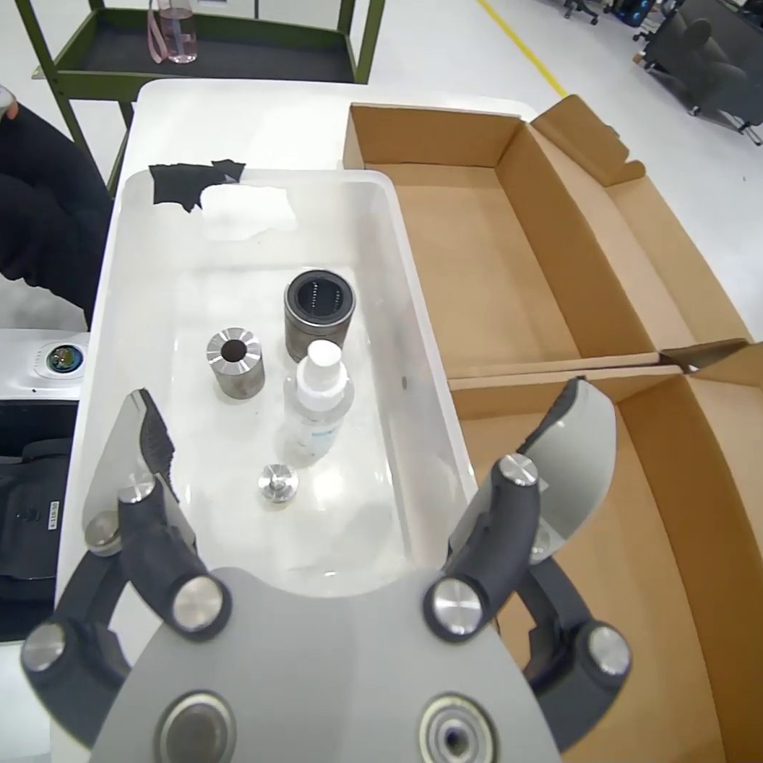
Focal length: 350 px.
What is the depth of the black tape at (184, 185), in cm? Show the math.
Actual span ≈ 3.0 cm
Edge pixels: (196, 164), (198, 207)
Span in pixels = √((198 − 196)² + (207 − 164)²) = 43 px
Distance from the camera = focal length × actual span / span in pixels = 350 × 3.0 / 43 = 24.4 cm
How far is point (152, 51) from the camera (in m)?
0.744
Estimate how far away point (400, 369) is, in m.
0.254
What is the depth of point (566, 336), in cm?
34.4
